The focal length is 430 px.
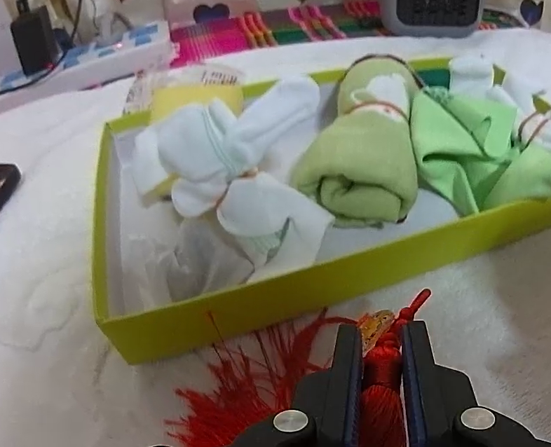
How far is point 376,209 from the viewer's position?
0.643 feet

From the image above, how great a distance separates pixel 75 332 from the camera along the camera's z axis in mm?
194

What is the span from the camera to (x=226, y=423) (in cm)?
15.8

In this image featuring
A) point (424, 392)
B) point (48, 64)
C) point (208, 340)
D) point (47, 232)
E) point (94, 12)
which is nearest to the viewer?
point (424, 392)

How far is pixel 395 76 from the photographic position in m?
0.230

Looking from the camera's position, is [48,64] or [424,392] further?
[48,64]

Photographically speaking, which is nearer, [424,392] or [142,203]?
[424,392]

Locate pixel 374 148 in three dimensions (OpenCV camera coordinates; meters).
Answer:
(0.046, -0.036, 0.197)

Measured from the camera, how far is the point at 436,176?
0.695 feet

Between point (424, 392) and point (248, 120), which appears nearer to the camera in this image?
point (424, 392)

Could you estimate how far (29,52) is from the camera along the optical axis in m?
0.386

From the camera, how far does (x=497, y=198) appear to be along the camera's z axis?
7.48 inches

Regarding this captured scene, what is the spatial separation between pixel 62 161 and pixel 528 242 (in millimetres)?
313

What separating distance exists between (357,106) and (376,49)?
0.697 feet

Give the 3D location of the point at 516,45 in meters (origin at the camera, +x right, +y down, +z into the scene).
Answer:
(0.251, -0.197, 0.386)

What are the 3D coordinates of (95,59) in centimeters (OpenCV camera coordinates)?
(-19.7, -16.7, 40.6)

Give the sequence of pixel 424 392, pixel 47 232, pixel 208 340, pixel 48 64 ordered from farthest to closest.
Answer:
pixel 48 64, pixel 47 232, pixel 208 340, pixel 424 392

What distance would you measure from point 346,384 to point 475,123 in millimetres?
161

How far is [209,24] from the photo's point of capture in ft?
1.631

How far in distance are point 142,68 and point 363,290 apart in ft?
1.152

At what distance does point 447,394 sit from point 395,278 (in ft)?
0.355

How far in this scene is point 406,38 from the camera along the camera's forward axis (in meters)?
0.420

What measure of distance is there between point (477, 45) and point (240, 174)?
1.111 feet
